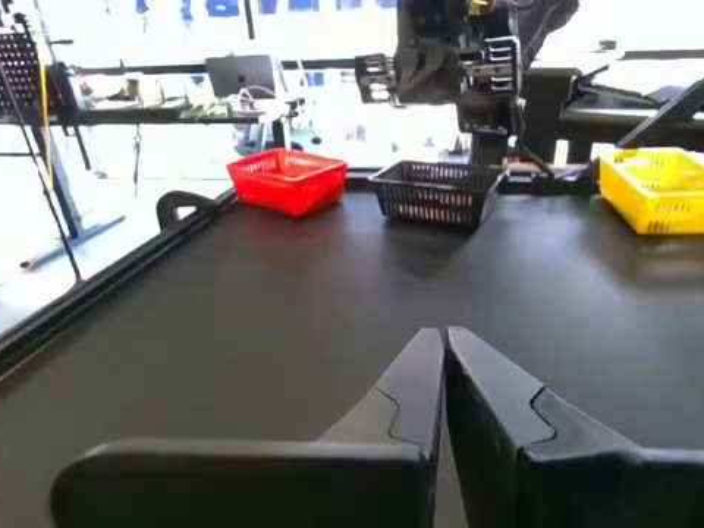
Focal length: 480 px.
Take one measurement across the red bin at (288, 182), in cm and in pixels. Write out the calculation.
True span ≈ 16.5 cm
Opposite edges: (230, 170), (342, 193)
Span in the image = sqrt((342 - 230)^2 + (193 - 170)^2) = 114 px
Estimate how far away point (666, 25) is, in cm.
227.0
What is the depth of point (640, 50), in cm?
233.4
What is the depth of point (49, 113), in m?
2.073
